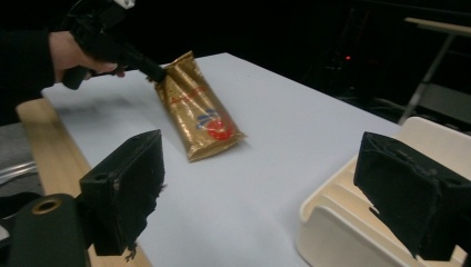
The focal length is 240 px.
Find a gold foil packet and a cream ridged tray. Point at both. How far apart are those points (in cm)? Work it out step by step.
Gold foil packet: pixel (210, 131), depth ~ 36.5 cm
Cream ridged tray: pixel (346, 238), depth ~ 17.8 cm
Difference in the image plane ~ 14.4 cm
Depth difference = 36.5 - 17.8 = 18.7 cm
Total distance = sqrt(difference in the image plane**2 + depth difference**2) = sqrt(14.4**2 + 18.7**2) = 23.6 cm
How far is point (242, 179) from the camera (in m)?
0.323
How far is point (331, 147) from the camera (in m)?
0.401
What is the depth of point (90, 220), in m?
0.063
